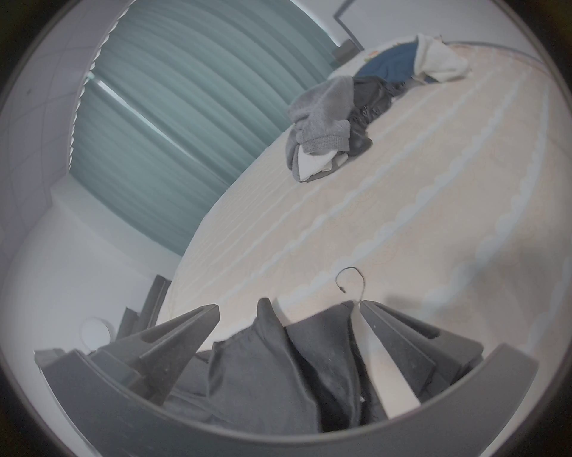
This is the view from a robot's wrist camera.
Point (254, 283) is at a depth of 24.5 centimetres.
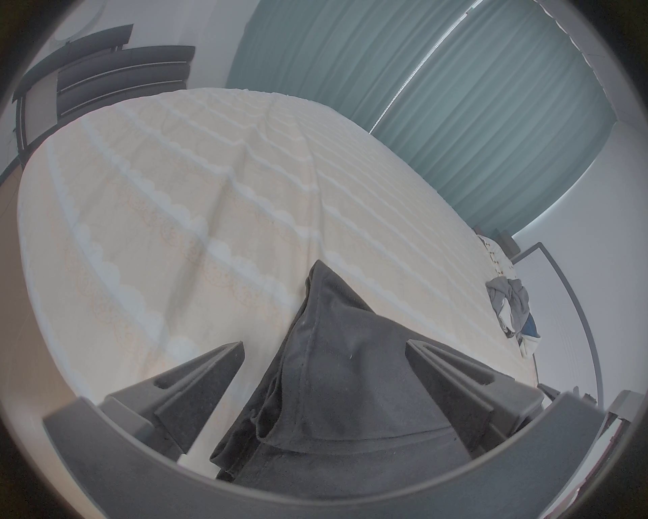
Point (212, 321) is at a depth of 10.5 centimetres.
